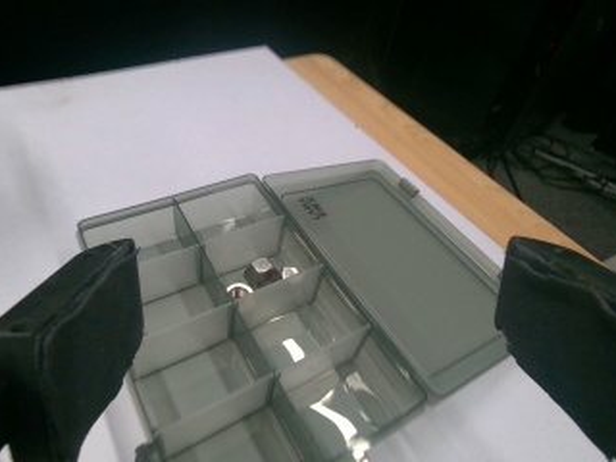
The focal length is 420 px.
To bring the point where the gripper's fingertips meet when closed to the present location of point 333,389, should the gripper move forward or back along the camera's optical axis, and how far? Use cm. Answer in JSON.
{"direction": "forward", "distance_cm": 14.0}

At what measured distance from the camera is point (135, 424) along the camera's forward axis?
222mm

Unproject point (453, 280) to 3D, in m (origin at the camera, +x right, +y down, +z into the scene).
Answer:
(0.108, 0.037, 0.321)

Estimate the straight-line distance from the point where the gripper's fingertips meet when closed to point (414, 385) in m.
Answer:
0.148

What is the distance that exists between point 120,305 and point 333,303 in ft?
0.714

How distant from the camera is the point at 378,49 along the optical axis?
1.576 m

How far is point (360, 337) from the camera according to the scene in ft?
0.804

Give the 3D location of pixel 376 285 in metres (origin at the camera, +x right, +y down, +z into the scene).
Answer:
(0.048, 0.039, 0.303)

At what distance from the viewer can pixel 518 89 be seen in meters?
1.392

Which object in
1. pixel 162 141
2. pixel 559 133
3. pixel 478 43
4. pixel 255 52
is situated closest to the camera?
pixel 162 141

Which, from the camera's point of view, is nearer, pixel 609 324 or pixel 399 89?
pixel 609 324

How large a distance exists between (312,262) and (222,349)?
3.24 inches

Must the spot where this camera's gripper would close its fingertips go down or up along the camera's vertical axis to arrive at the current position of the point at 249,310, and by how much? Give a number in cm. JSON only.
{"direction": "down", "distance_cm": 4.2}

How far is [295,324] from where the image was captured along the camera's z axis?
28.0cm

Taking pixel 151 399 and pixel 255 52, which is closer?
pixel 151 399

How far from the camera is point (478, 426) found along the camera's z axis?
257 millimetres

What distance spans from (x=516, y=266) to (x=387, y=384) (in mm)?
177

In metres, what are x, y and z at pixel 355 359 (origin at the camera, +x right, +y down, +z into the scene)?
(0.029, 0.081, 0.267)

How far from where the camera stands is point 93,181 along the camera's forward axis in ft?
1.115

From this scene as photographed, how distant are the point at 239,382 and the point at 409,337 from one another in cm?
11.2

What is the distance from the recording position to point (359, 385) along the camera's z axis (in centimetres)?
25.6

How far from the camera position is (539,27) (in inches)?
48.81

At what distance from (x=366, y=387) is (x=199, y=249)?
0.134 metres

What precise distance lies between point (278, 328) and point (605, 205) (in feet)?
5.347

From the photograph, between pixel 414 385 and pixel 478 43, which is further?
pixel 478 43

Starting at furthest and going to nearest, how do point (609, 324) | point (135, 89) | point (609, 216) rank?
1. point (609, 216)
2. point (135, 89)
3. point (609, 324)

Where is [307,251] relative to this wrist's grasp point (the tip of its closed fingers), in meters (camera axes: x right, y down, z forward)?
(-0.002, 0.008, 0.180)
